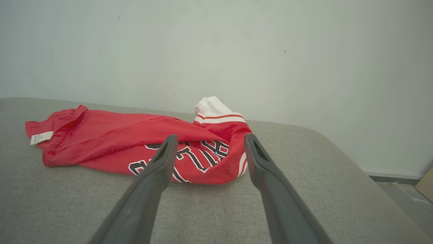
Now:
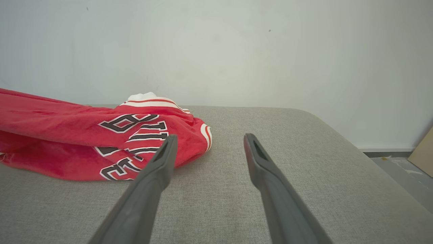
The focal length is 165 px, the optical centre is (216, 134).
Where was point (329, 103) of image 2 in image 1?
[339, 125]
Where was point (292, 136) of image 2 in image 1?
[301, 154]
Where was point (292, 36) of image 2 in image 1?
[306, 58]
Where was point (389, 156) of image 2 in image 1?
[396, 182]
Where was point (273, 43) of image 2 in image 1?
[288, 63]
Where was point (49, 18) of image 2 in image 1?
[84, 23]
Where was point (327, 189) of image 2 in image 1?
[332, 207]
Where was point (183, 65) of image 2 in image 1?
[201, 77]
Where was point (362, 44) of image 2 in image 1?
[374, 71]
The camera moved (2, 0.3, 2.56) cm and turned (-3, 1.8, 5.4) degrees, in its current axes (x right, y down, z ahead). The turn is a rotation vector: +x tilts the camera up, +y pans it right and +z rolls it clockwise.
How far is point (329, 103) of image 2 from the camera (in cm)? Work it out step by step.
Same point in image 1: (339, 125)
Lens distortion: small
With the camera's turn undone = (339, 125) rotated by (3, -1.8, -5.4) degrees = (330, 105)
Parallax in y = 105 - 103 = 2 px, too small to triangulate
Depth ~ 69.0 cm
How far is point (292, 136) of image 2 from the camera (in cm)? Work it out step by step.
Same point in image 1: (301, 154)
Lens distortion: small
With the camera's turn undone = (301, 154) rotated by (3, -1.8, -5.4) degrees = (295, 137)
Parallax in x = 295 - 292 = 3 px, too small to triangulate
Depth ~ 34.9 cm
